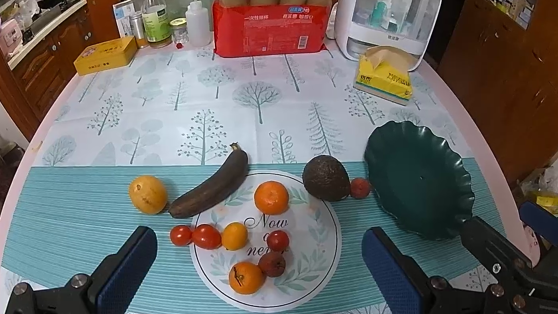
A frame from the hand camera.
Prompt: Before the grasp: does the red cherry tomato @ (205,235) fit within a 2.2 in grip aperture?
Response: yes

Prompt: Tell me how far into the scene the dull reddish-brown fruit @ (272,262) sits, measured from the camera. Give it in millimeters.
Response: 265 mm

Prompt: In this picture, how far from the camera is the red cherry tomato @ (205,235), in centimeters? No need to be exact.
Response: 28 cm

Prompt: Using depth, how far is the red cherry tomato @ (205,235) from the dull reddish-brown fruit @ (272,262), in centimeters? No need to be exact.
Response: 9 cm

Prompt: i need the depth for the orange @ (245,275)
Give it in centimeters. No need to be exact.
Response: 25 cm

